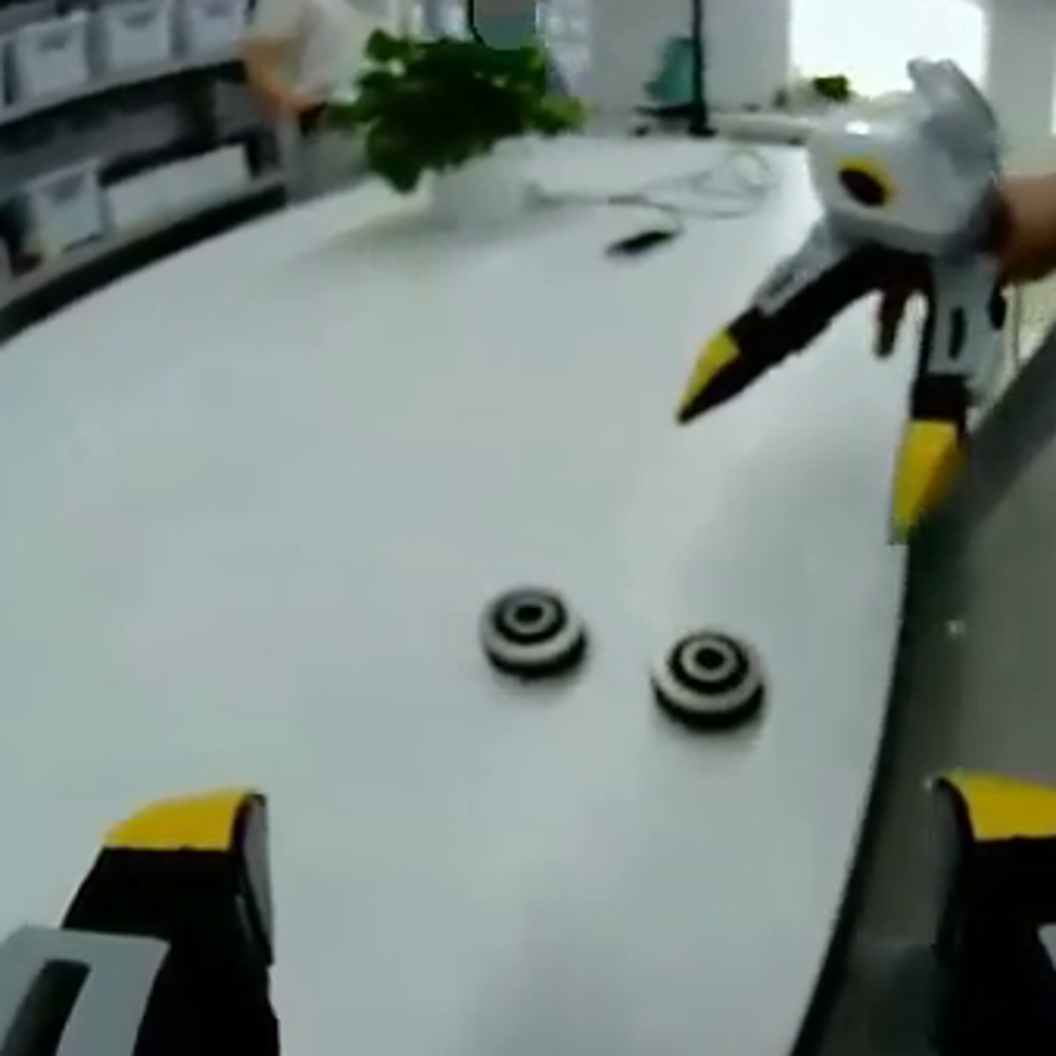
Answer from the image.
- Tell me the distance between the camera and the small round metal wheel at pixel [711, 674].
a. 5 in
b. 9 in
- b
- More than 4 in wide: is that true of the small round metal wheel at pixel [711, 674]?
a. Yes
b. No
- b
